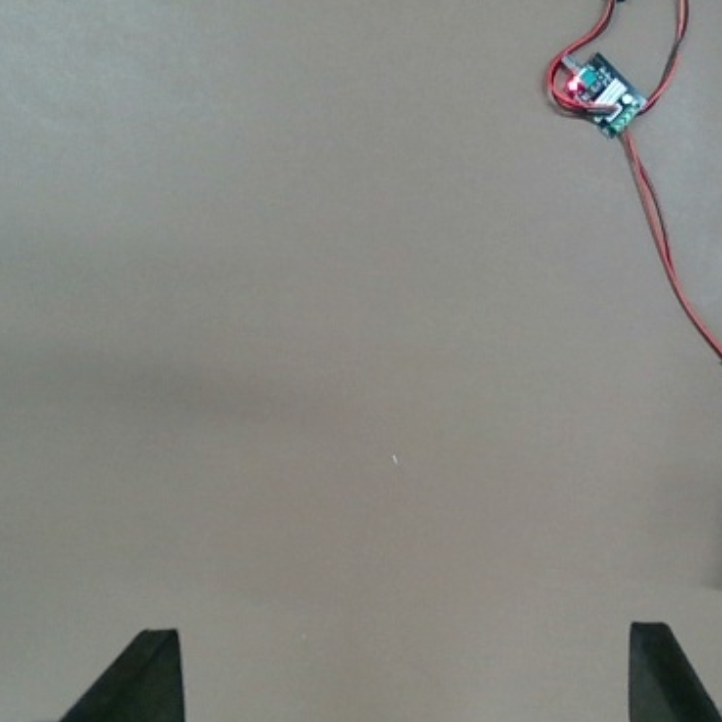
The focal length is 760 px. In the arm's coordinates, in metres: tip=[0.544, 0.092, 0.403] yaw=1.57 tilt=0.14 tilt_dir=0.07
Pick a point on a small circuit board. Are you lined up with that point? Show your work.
Small circuit board: at (597, 85)
Spot straight below the gripper: (438, 315)
Error right in the image ~ 0.113 m
Error up in the image ~ 0.161 m
Image right, in the arm's axes = (cos(yaw), sin(yaw)) = (cos(1.57), sin(1.57)) = (0.001, 1.000)
Image up, in the arm's axes = (-sin(yaw), cos(yaw)) = (-1.000, 0.001)
Move = error right * image right + error up * image up = 0.113 * (0.001, 1.000) + 0.161 * (-1.000, 0.001) = (-0.161, 0.113) m
Target = tip + move = (0.544, 0.092) + (-0.161, 0.113) = (0.383, 0.205) m
Length of the move = sqrt((-0.161)**2 + 0.113**2) = 0.197 m
Lined up (within 0.02 m)? 0.197 >= 0.02, so no
